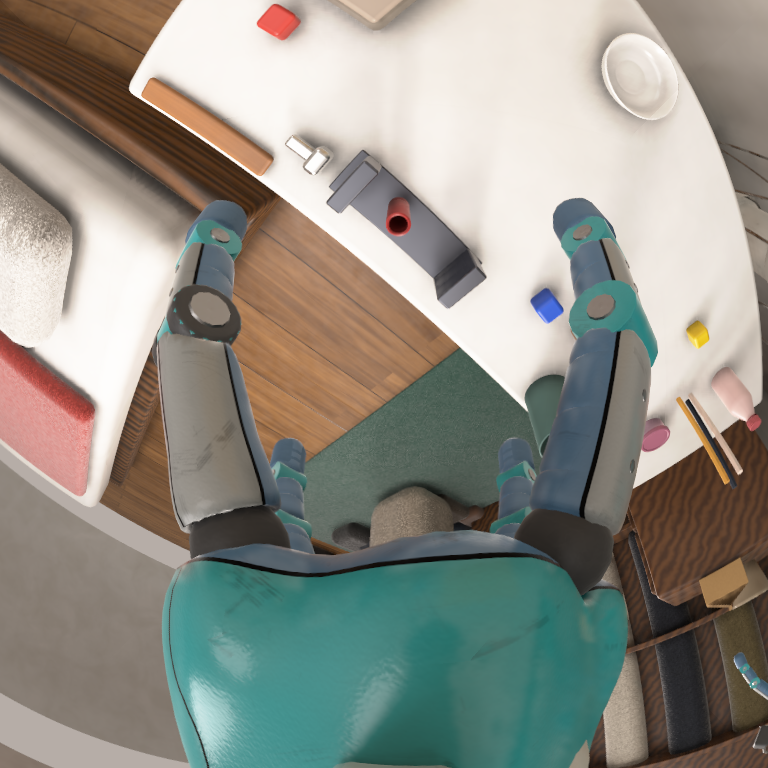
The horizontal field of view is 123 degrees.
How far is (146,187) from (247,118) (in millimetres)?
572

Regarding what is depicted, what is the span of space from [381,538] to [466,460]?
2.017 ft

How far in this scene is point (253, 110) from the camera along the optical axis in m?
0.301

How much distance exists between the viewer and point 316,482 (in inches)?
79.36

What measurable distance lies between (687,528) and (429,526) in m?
1.239

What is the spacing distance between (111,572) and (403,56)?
525.9cm

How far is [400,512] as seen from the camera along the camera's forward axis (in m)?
1.813

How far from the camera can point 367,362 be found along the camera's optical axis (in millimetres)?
1441

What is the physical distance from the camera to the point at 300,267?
1.178m

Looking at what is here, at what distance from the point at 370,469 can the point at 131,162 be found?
173.2 cm

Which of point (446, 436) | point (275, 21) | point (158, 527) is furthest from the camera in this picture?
point (158, 527)

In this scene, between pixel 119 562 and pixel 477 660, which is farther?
pixel 119 562

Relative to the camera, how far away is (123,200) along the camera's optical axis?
579 millimetres

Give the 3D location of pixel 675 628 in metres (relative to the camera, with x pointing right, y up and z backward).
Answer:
(1.147, -0.962, -0.838)

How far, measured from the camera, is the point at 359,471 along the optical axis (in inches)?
75.51

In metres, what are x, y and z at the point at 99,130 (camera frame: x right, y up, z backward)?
(-0.688, 0.613, -0.514)

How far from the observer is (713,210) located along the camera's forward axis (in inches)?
12.47

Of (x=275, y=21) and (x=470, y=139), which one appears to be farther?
(x=470, y=139)

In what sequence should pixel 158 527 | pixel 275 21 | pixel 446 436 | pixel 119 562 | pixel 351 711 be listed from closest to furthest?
pixel 351 711, pixel 275 21, pixel 446 436, pixel 158 527, pixel 119 562

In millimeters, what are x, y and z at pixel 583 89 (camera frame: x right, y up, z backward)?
(224, 330, -261)

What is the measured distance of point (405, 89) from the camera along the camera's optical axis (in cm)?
28.9

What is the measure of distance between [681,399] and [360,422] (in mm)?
1336

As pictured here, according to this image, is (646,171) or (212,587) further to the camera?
(646,171)
